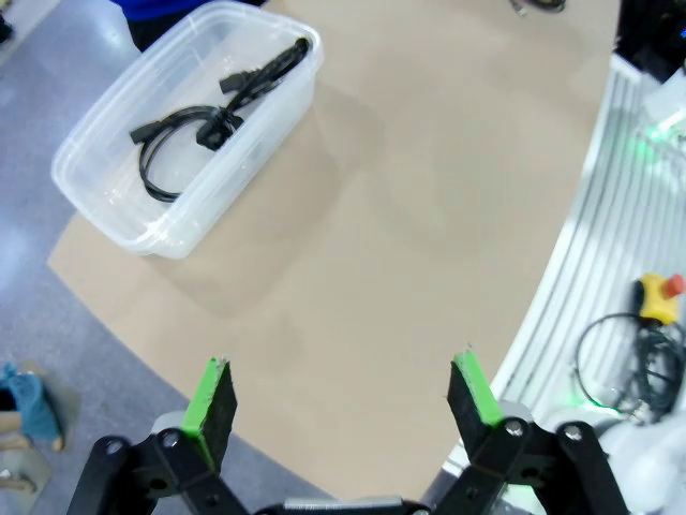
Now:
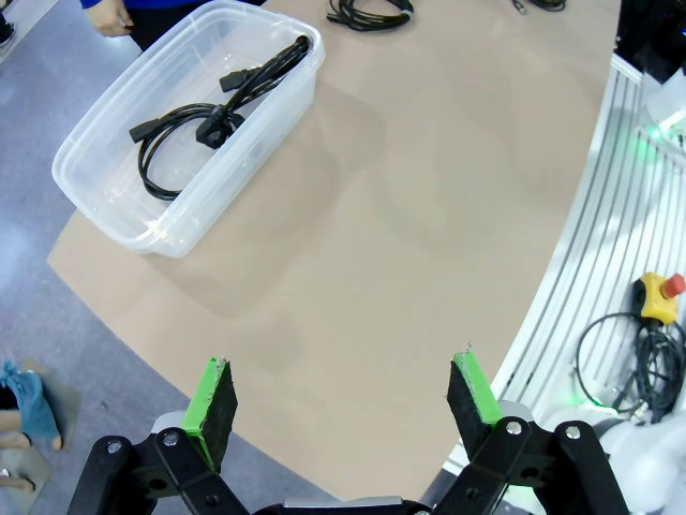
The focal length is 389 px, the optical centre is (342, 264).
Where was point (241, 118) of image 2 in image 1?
[241, 120]
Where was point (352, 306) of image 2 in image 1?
[351, 307]
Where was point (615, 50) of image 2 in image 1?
[615, 51]
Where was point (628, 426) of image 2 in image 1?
[628, 426]
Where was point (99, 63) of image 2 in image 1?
[99, 65]
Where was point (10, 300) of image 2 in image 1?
[10, 302]
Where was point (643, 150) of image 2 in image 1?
[642, 152]
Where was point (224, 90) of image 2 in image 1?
[224, 92]
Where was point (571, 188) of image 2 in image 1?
[570, 189]
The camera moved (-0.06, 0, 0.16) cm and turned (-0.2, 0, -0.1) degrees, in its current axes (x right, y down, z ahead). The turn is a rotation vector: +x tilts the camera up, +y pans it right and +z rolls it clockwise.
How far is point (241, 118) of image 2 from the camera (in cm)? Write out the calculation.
Same point in image 1: (241, 120)
Lens distortion: too large to triangulate
Depth ≈ 45.8 cm
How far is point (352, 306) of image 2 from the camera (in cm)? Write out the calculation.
Same point in image 1: (351, 307)
Lens distortion: small
Corrected for the turn = (351, 307) rotated by (0.2, 0, 0.1) degrees = (351, 306)
Parallax in x = 351 − 352 = -1 px, too small to triangulate
Depth ≈ 43.9 cm
